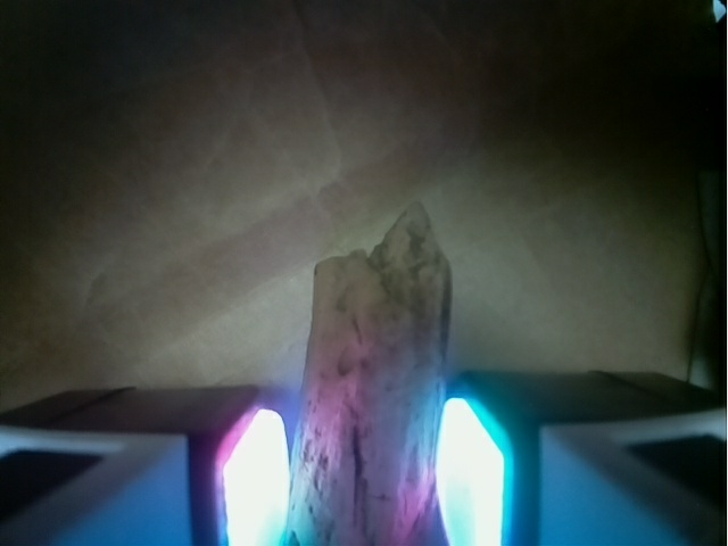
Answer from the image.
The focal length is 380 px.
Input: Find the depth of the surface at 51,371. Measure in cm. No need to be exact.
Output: 8
